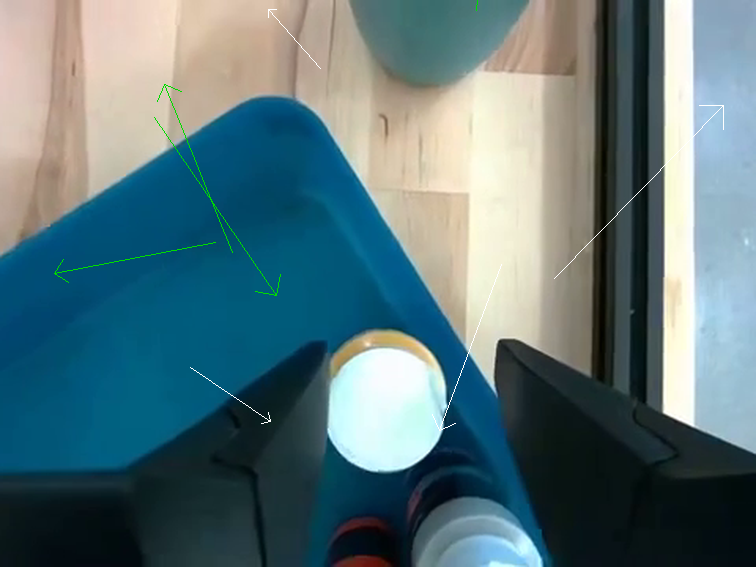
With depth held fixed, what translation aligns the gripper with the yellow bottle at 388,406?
left: 0.008 m, down: 0.009 m
